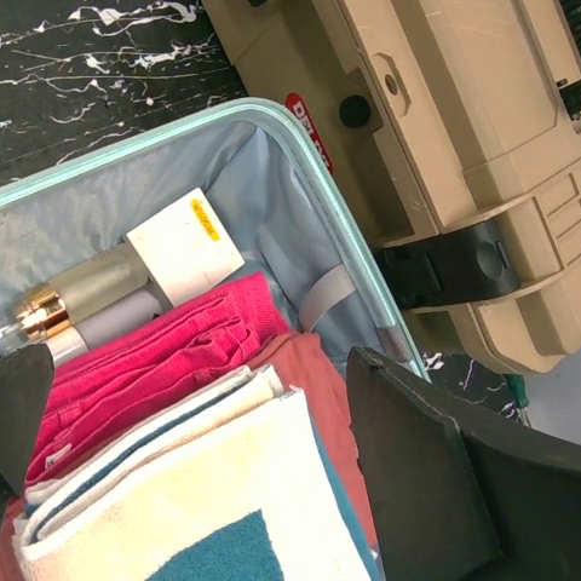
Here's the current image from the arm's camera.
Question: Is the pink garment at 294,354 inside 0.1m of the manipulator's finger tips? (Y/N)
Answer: N

